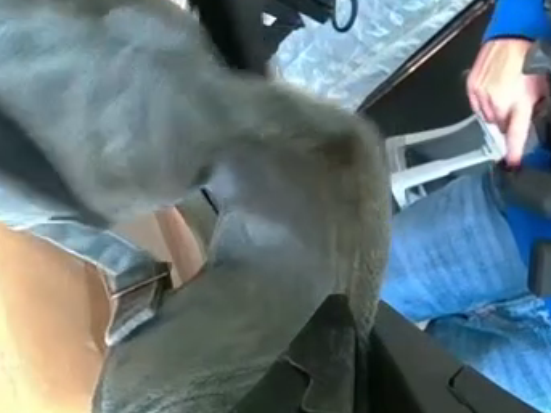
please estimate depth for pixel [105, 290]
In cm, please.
~24.3 cm
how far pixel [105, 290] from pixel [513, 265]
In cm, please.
~61.8 cm
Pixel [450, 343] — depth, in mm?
~778 mm
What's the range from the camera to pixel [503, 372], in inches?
~28.0 in
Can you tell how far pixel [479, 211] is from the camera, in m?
~0.727 m
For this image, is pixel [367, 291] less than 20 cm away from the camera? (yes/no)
yes
